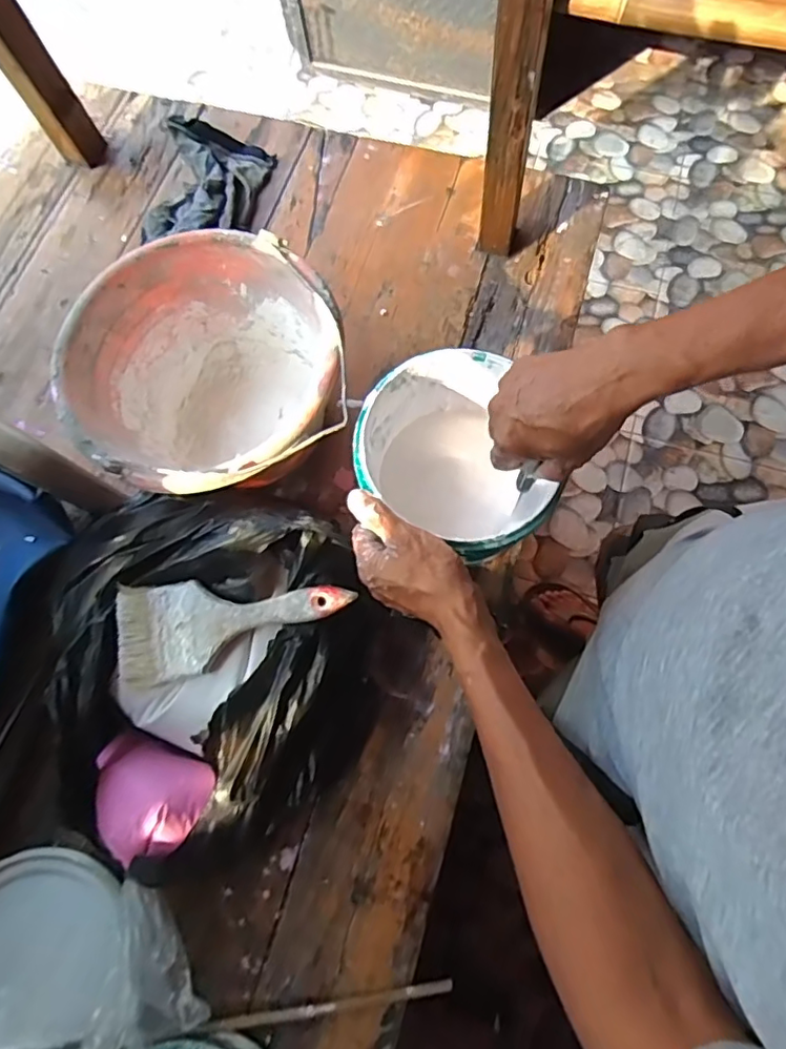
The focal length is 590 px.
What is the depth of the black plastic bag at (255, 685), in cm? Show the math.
Opposite edges: (212, 495), (212, 863)
True span ≈ 31.2 cm
Apparent span = 863 − 495 = 368 px
Distance = focal length × true span / apparent span = 590 × 31.2 / 368 = 50.0 cm
